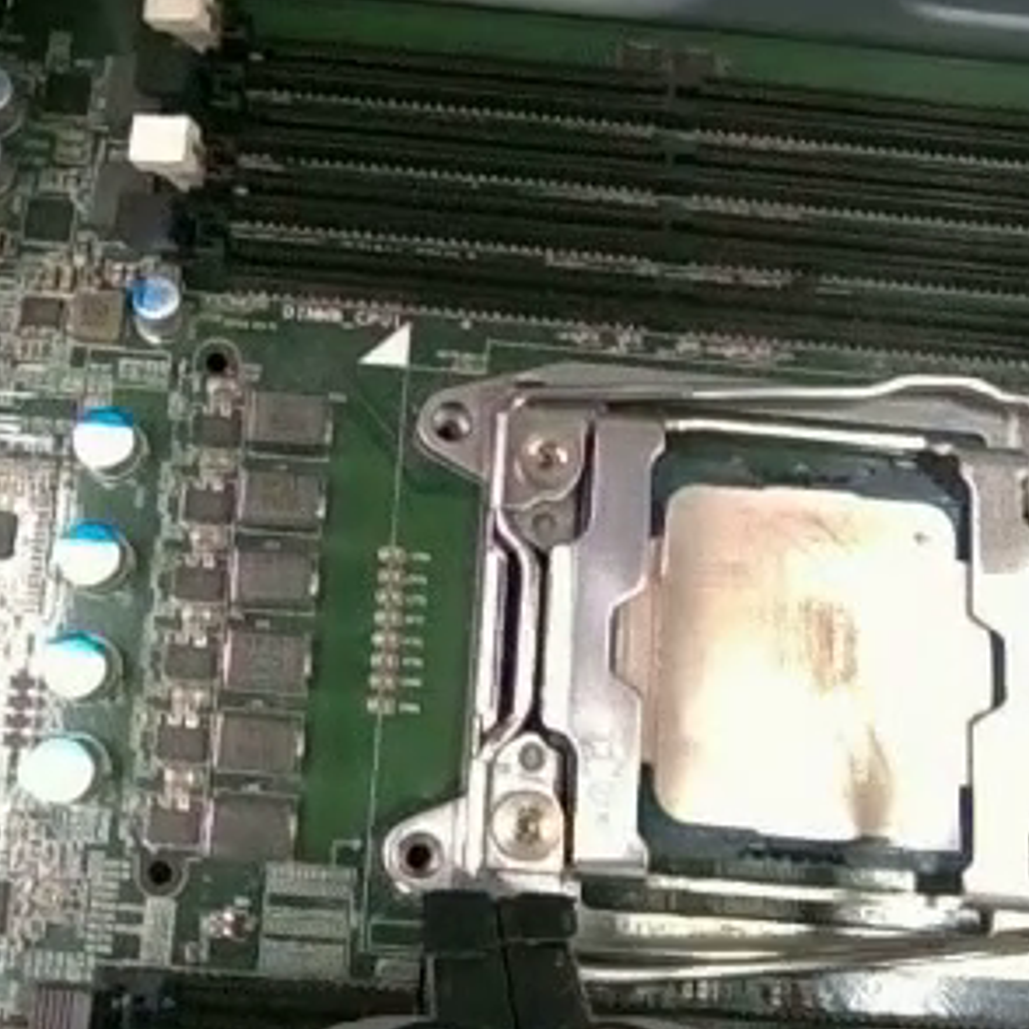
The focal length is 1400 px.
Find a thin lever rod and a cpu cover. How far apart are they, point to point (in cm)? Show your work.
Thin lever rod: pixel (799, 397), depth ≈ 18.6 cm
Cpu cover: pixel (572, 621), depth ≈ 17.7 cm
Gap in the image plane ≈ 4.3 cm
Depth gap = 18.6 - 17.7 = 0.9 cm
Distance = √(gap in the image plane² + depth gap²) = √(4.3² + 0.9²) = 4.4 cm
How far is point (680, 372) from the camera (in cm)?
18.9
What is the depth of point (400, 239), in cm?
19.2
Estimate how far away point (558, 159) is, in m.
0.19
